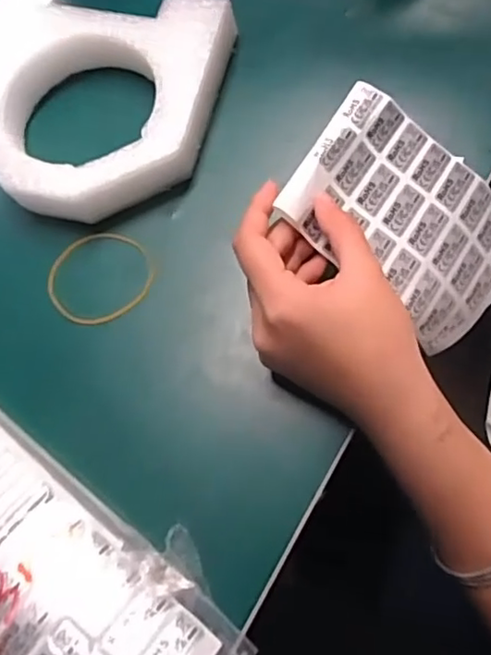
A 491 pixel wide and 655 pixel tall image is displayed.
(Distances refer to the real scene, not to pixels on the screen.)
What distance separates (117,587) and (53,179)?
0.713ft

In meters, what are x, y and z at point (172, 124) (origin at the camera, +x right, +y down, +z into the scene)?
(-0.043, -0.126, 0.353)

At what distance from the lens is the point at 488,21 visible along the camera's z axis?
39.5 cm

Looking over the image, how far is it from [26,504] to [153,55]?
0.874ft

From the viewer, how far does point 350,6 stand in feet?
1.35

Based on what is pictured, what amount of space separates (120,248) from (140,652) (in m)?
0.21

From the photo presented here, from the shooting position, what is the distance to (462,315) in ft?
1.18

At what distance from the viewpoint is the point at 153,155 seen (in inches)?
13.74

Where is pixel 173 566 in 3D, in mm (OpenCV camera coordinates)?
(-32, 110, 314)

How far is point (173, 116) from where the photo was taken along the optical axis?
0.35 meters

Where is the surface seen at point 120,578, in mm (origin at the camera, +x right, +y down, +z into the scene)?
(-57, 113, 312)

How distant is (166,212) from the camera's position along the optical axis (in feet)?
1.24

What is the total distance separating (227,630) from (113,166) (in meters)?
0.25

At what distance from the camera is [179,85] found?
35.8 centimetres

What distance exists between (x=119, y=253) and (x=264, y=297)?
131mm

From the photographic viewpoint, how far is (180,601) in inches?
12.28

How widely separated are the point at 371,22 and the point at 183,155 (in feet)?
0.61

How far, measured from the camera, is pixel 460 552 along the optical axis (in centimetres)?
31.0
